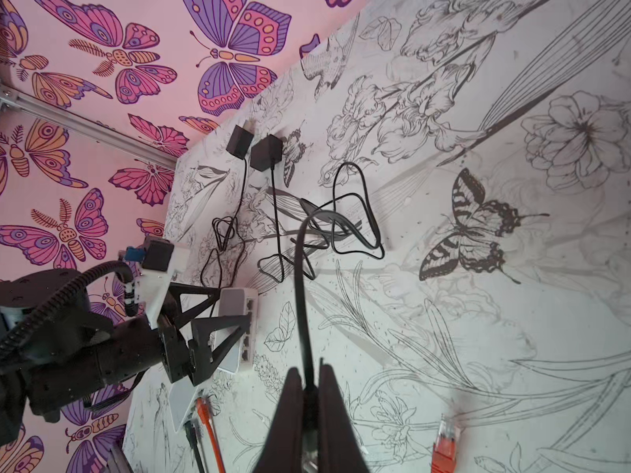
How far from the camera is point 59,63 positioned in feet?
1.627

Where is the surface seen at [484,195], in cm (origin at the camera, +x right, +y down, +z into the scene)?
(12.9, -3.0, 20.7)

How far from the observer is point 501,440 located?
17.4 cm

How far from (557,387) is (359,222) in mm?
180

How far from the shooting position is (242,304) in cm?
36.2

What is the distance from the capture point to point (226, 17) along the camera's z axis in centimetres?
38.5

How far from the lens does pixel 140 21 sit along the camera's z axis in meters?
0.403

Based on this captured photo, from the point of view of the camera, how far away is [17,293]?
22.3cm

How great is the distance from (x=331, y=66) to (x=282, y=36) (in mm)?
110

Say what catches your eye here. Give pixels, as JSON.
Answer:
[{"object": "thin black cable", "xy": [300, 287]}]

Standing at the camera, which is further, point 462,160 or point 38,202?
point 38,202

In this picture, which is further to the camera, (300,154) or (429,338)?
(300,154)

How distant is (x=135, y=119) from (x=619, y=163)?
2.713 ft

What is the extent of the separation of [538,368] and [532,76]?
191 mm

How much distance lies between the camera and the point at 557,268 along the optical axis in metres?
0.171

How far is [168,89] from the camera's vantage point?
0.540m

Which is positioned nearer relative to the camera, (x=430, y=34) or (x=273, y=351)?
(x=430, y=34)

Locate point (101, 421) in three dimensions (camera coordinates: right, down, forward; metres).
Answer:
(-0.533, 0.431, 0.658)
